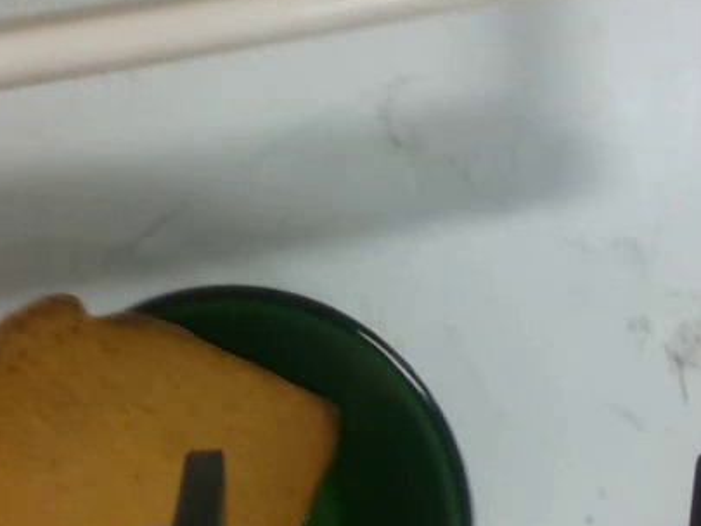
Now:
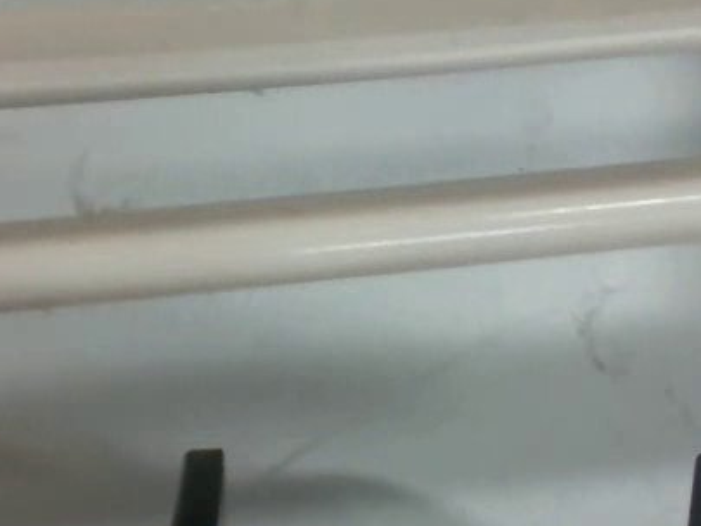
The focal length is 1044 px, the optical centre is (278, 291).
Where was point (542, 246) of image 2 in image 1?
[270, 34]
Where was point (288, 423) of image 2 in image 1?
[135, 207]
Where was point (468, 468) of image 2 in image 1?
[284, 232]
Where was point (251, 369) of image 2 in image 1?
[103, 165]
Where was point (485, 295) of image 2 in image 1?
[299, 89]
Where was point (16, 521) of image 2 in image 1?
out of view
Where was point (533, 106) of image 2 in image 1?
out of view
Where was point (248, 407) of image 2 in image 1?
[101, 196]
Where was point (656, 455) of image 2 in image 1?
[439, 212]
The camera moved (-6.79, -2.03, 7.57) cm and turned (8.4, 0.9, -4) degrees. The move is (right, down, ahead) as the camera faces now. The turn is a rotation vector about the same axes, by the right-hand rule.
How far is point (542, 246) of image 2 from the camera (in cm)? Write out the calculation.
In image 1: (270, 34)
Lens distortion: small
Without the rotation = (270, 34) rotated by (-8.4, -0.9, 4) degrees = (266, 191)
Parallax in x = 266 - 542 = -276 px
Pixels from centre = 266 - 278 = -12 px
Depth = (focal length * move right - pixels from centre * move ahead) / parallax = (1044 * (-6.79) - (-12) * 7.57) / (-276) = (-7088.76 - (-90.84)) / (-276) = -6997.92 / (-276) = 25.4 cm
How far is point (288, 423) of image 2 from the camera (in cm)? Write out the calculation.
In image 1: (135, 207)
Lens distortion: small
Without the rotation = (135, 207) rotated by (-8.4, -0.9, 4) degrees = (119, 350)
Parallax in x = 119 - 288 = -169 px
Pixels from centre = 119 - 278 = -159 px
Depth = (focal length * move right - pixels from centre * move ahead) / parallax = (1044 * (-6.79) - (-159) * 7.57) / (-169) = (-7088.76 - (-1203.63)) / (-169) = -5885.13 / (-169) = 34.8 cm
